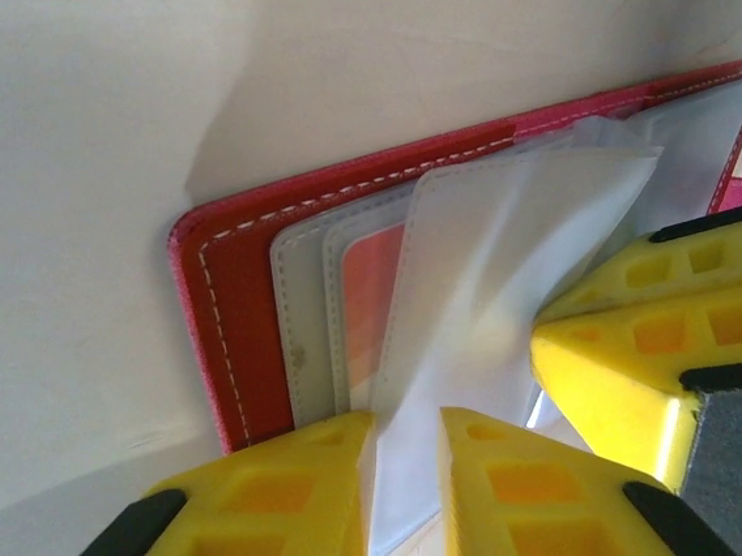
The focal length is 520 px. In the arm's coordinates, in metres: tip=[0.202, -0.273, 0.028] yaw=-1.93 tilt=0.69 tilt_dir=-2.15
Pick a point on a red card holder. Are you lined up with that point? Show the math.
Red card holder: pixel (225, 308)
Where the gripper would land if lowered straight down: (385, 414)
Gap right in the picture ≈ -0.023 m
Gap up in the picture ≈ 0.038 m
Picture right, in the arm's axes = (cos(yaw), sin(yaw)) = (cos(-1.93), sin(-1.93)) = (-0.352, -0.936)
Picture up, in the arm's axes = (-sin(yaw), cos(yaw)) = (0.936, -0.352)
Move = gap right × picture right + gap up × picture up = -0.023 × (-0.352, -0.936) + 0.038 × (0.936, -0.352) = (0.044, 0.008) m
New position = tip + move = (0.202, -0.273) + (0.044, 0.008) = (0.246, -0.265) m
Distance to move = √(0.044² + 0.008²) = 0.045 m
Lined up (within 0.02 m)? 0.045 ≥ 0.02, so no
